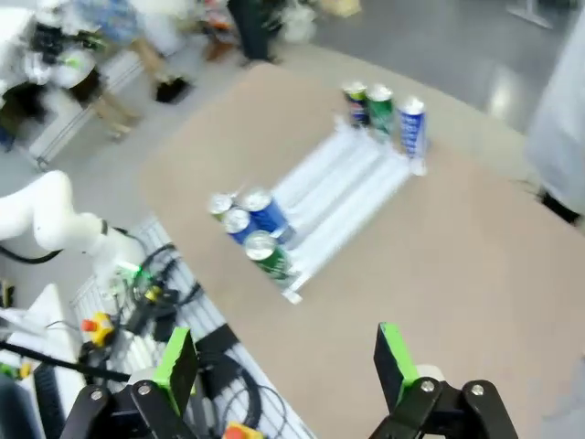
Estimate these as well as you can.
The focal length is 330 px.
What depth does the camera see the surface at <187, 22> at, in centimeters?

328.7 cm

How much distance separates the camera from the surface at <154, 408>, in centimeters?

7.9 cm

Estimate how far from the lens the surface at <433, 142> is. Answer in centimeters.

67.5 cm

